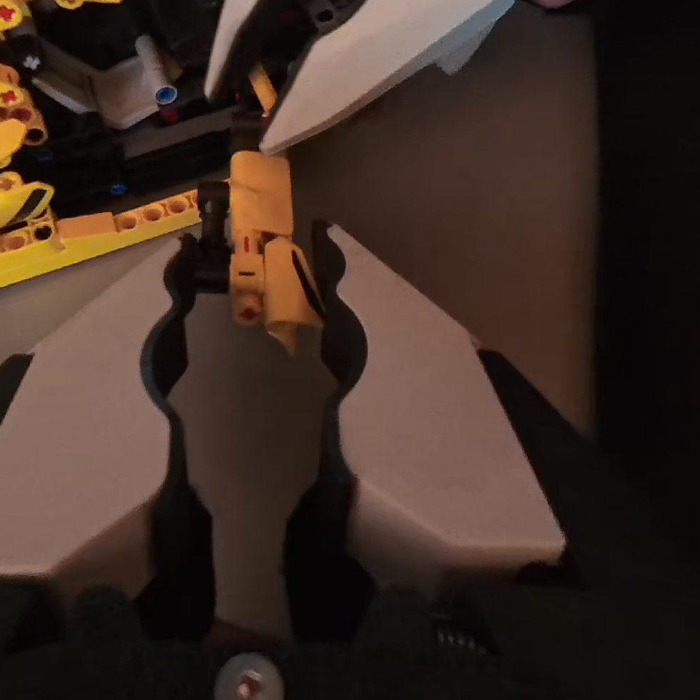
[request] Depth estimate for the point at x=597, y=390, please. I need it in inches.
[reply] 6.7 inches
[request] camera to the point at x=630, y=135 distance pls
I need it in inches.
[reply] 7.3 inches
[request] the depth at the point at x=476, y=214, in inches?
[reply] 7.4 inches
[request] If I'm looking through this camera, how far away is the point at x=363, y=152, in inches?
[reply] 7.6 inches
